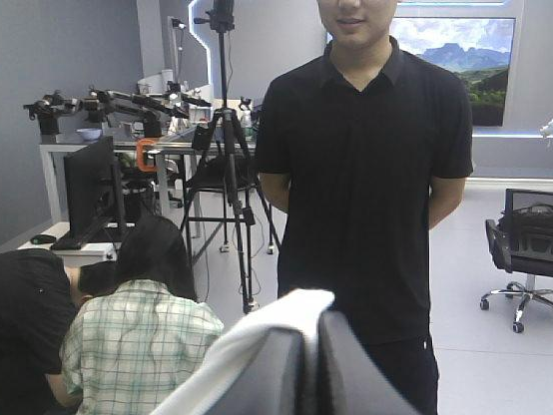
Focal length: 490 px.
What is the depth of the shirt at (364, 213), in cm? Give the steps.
Physical span ≈ 57.3 cm
Endpoints: (362, 90), (367, 343)
Span in pixels = sqrt((367 - 362)^2 + (343 - 90)^2) = 253 px
Distance from the camera = focal length * physical span / span in pixels = 490 * 57.3 / 253 = 111.0 cm
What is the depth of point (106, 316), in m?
1.108
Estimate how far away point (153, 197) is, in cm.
321.9
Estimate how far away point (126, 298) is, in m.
1.132
